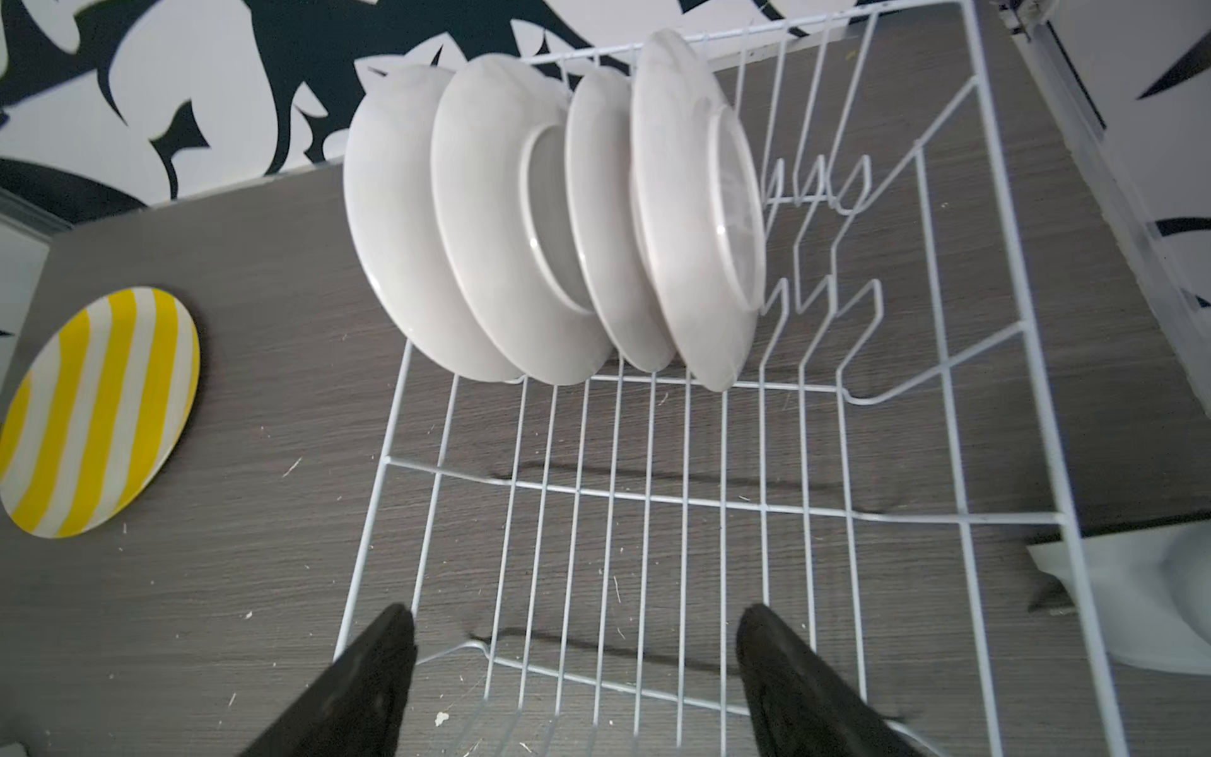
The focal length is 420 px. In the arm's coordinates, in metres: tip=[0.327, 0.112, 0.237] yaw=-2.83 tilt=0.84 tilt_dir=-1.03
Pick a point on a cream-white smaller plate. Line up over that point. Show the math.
Cream-white smaller plate: pixel (599, 114)
Where the gripper would land: (668, 574)
Error right in the image: about -0.014 m
Error up in the image: about 0.223 m
Image right, in the arm's axes = (cos(yaw), sin(yaw)) = (cos(-2.83), sin(-2.83)) = (-0.952, -0.307)
Image up, in the arm's axes = (-sin(yaw), cos(yaw)) = (0.307, -0.952)
Move = error right * image right + error up * image up = -0.014 * (-0.952, -0.307) + 0.223 * (0.307, -0.952) = (0.082, -0.208) m
New position = tip + move = (0.327, 0.112) + (0.082, -0.208) = (0.409, -0.096) m
Length of the move = sqrt(0.082^2 + (-0.208)^2) = 0.224 m
Lined up already (within 0.02 m)? 0.224 >= 0.02, so no
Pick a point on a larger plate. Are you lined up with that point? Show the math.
Larger plate: pixel (502, 111)
Where the gripper would land: (668, 574)
Error right in the image: about -0.069 m
Error up in the image: about 0.231 m
Image right, in the arm's axes = (cos(yaw), sin(yaw)) = (cos(-2.83), sin(-2.83)) = (-0.952, -0.307)
Image up, in the arm's axes = (-sin(yaw), cos(yaw)) = (0.307, -0.952)
Move = error right * image right + error up * image up = -0.069 * (-0.952, -0.307) + 0.231 * (0.307, -0.952) = (0.137, -0.199) m
New position = tip + move = (0.327, 0.112) + (0.137, -0.199) = (0.464, -0.087) m
Length of the move = sqrt(0.137^2 + (-0.199)^2) = 0.242 m
Lined up (within 0.02 m)? 0.242 >= 0.02, so no
